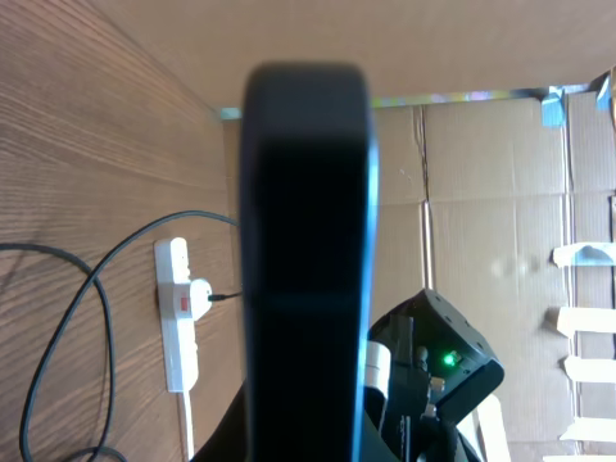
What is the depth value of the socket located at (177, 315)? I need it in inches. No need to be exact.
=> 21
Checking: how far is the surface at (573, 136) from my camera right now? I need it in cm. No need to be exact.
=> 89
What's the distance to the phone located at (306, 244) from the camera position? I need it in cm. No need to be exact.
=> 5
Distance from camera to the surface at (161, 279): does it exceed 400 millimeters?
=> Yes.
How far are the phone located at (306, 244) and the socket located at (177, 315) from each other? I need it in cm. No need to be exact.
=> 52
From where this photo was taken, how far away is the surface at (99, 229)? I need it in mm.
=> 419
